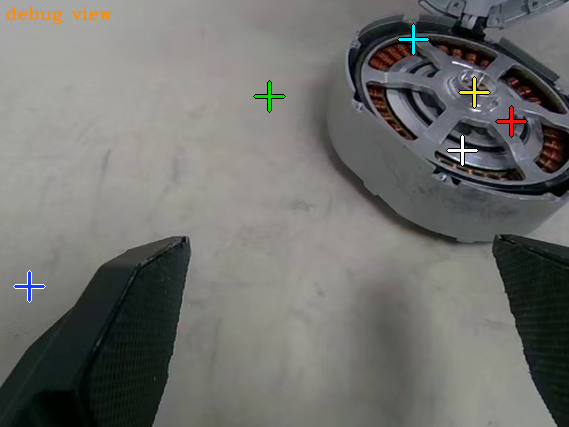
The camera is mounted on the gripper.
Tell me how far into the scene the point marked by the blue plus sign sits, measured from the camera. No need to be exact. Approx. 12 cm
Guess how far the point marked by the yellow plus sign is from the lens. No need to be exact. Approx. 16 cm
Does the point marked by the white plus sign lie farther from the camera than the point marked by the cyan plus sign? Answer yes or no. No
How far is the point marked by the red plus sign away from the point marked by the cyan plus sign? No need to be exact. Approx. 5 cm
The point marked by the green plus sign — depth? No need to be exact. Approx. 18 cm
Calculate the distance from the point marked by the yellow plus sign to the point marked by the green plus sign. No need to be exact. Approx. 8 cm
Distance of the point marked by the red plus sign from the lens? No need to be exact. Approx. 16 cm
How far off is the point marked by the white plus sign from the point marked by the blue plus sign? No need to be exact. Approx. 13 cm
